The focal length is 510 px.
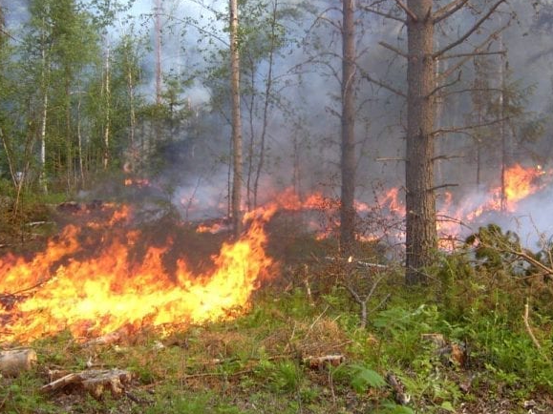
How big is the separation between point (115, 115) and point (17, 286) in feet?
62.8

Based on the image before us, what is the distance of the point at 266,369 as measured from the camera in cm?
471

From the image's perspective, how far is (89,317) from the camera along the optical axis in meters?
6.41

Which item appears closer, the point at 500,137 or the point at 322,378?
the point at 322,378

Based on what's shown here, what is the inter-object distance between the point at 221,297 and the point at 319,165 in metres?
16.4

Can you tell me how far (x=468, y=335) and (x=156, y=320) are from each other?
3.72 metres

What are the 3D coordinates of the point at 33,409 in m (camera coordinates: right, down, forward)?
(-1.86, 1.56, 3.93)

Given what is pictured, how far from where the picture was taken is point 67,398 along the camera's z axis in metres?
4.23

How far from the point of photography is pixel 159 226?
11.7 m

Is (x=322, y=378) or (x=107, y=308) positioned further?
(x=107, y=308)

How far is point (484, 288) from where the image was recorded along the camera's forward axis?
5.87 m

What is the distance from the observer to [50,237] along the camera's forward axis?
36.5ft

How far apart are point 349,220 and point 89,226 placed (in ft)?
19.2

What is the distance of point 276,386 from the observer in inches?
175

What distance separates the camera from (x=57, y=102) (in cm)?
2171

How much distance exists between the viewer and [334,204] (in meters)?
13.2

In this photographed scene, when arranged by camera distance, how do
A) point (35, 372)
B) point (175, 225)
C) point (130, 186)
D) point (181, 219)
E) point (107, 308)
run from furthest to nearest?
point (130, 186)
point (181, 219)
point (175, 225)
point (107, 308)
point (35, 372)

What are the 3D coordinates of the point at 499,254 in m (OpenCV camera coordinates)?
(2.84, 0.60, 6.48)

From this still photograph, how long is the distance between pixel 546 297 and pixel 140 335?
4.70 meters

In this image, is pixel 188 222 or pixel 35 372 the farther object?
pixel 188 222

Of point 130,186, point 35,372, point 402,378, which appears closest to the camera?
point 402,378

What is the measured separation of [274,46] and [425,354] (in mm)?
14069

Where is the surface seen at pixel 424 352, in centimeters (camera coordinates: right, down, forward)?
(144, 142, 497)
